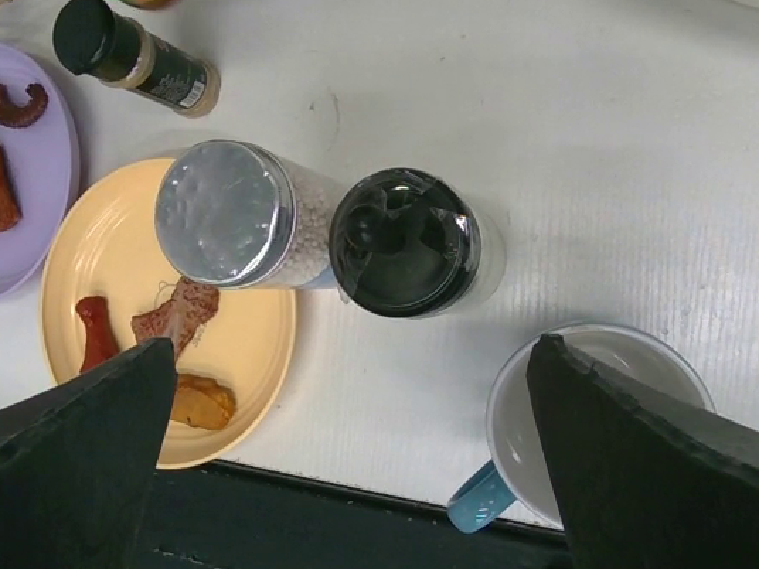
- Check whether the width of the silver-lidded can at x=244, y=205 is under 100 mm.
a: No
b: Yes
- b
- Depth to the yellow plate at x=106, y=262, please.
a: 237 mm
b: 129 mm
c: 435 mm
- c
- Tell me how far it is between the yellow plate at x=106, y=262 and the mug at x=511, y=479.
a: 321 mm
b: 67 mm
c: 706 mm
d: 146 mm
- a
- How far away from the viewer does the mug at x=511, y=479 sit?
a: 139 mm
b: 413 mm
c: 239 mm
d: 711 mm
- c
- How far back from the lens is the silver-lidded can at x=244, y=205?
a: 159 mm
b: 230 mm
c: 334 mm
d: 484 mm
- b
